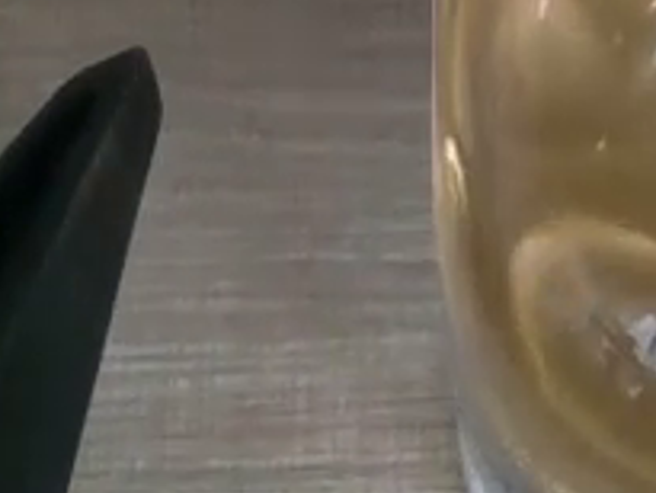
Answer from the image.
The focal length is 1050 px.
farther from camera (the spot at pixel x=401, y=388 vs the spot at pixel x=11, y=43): the spot at pixel x=11, y=43
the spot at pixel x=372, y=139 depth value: 21.6 cm
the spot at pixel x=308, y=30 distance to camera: 22.6 cm
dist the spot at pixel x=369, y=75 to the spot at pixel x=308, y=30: 1.8 cm
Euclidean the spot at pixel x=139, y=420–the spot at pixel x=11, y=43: 8.7 cm
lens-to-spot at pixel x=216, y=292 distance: 20.9 cm
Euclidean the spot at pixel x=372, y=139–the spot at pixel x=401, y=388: 5.2 cm
